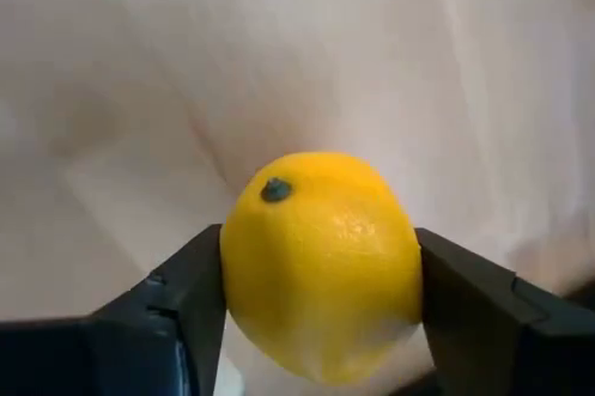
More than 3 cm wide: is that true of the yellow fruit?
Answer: yes
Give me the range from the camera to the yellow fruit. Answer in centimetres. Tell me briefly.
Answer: Around 7.8 cm.
